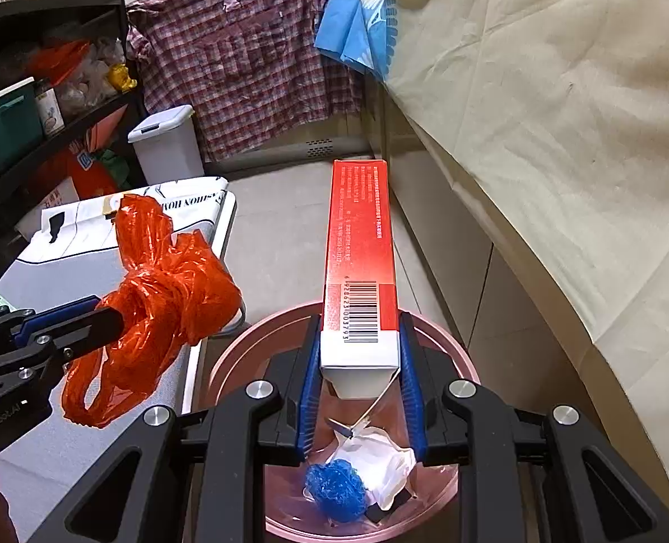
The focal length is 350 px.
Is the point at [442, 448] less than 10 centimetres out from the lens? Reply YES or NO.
YES.

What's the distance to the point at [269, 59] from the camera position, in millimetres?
1001 millimetres.

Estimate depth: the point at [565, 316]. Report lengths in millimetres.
136 millimetres.

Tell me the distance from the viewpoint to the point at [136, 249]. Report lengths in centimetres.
18.4 centimetres.

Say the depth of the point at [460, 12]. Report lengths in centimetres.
21.4 centimetres.

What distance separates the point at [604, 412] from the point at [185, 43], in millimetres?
1334 millimetres.

